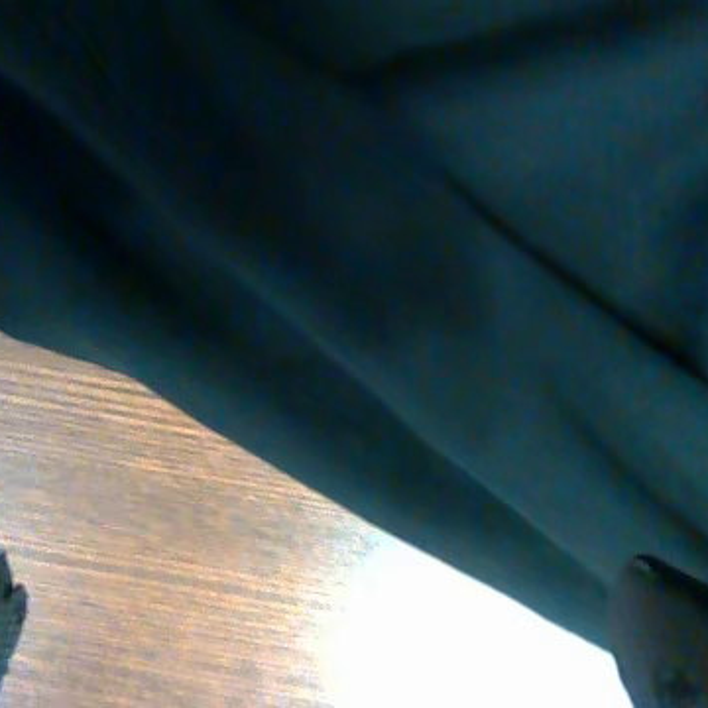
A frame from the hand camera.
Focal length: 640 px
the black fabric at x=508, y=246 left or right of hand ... right
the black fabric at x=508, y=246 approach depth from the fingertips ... 79 millimetres
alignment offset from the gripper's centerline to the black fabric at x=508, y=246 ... 47 millimetres right; 30 millimetres up
